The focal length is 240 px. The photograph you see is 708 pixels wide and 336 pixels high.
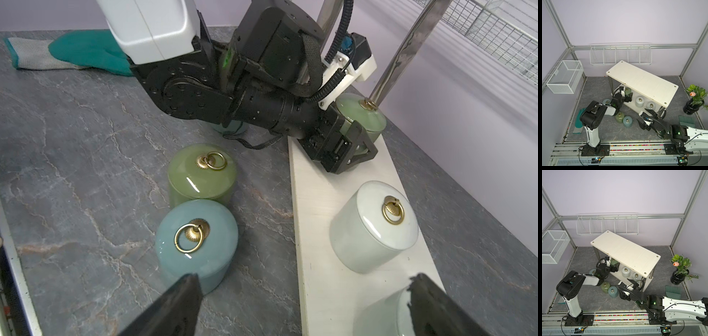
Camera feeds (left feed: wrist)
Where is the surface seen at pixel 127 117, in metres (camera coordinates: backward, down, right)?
(-0.413, -0.075, -0.218)

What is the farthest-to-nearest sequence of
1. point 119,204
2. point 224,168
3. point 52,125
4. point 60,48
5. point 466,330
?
point 60,48, point 52,125, point 119,204, point 224,168, point 466,330

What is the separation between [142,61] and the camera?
186 mm

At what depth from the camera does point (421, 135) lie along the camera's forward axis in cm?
57.9

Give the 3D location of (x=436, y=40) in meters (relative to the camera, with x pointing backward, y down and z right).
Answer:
(-0.491, -0.271, 0.382)

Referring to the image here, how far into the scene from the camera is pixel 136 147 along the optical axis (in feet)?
1.270

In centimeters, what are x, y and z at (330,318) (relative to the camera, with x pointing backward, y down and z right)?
(-25.5, 14.5, 6.6)

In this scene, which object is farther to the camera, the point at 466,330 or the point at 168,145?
the point at 168,145

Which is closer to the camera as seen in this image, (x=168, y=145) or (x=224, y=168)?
(x=224, y=168)

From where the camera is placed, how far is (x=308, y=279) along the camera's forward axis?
272 millimetres

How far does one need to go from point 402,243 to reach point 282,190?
21.1 cm

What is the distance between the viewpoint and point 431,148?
0.570 m

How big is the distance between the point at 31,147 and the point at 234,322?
325 mm

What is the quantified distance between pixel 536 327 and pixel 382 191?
442mm

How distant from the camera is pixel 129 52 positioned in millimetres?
180

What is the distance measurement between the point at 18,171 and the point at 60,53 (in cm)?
21.5

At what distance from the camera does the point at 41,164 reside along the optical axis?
341 millimetres

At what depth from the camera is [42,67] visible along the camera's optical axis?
0.423 meters

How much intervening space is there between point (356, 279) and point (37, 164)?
1.339 ft

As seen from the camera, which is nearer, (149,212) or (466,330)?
(466,330)

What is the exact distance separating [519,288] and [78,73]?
872mm

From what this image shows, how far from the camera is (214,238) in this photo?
24.9 centimetres

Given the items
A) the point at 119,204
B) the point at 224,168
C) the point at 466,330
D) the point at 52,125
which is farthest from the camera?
the point at 52,125
